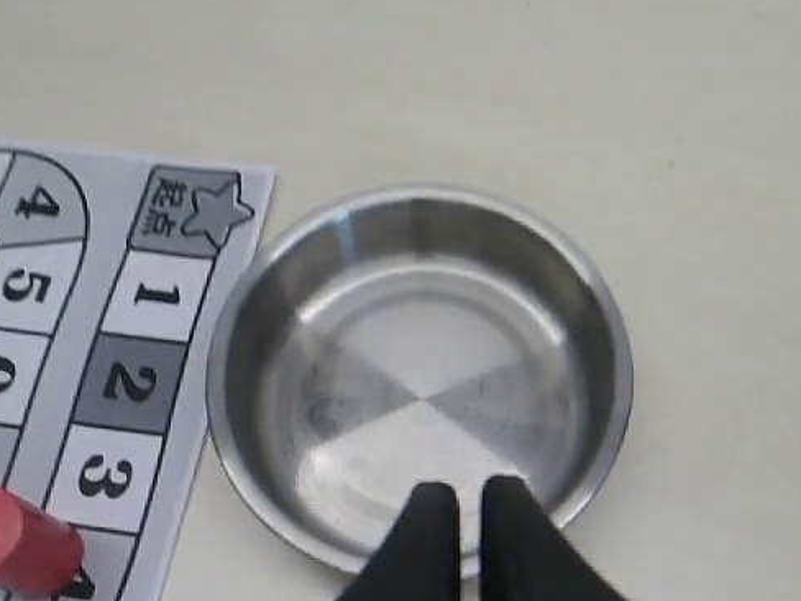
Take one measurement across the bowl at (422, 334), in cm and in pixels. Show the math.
True size ≈ 17.8 cm
Edges: (207, 374), (632, 386)
Size in the image = √((632 − 207)² + (386 − 374)²) = 425 px
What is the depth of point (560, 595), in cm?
8.2
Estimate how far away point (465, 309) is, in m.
0.399
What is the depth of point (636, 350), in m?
0.389
